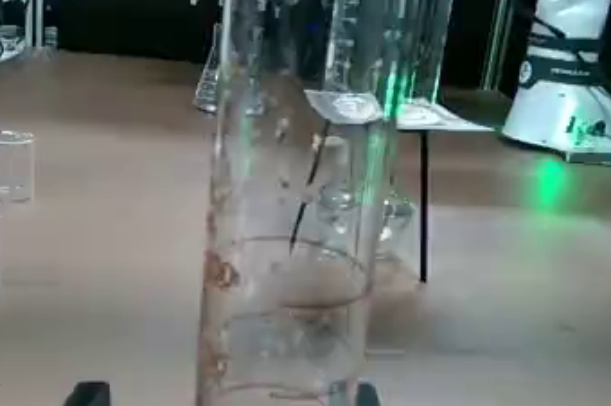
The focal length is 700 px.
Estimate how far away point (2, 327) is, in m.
0.438
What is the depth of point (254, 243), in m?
0.122
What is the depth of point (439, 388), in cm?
42.3
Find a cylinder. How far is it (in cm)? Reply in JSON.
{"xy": [286, 275], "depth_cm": 12.2}
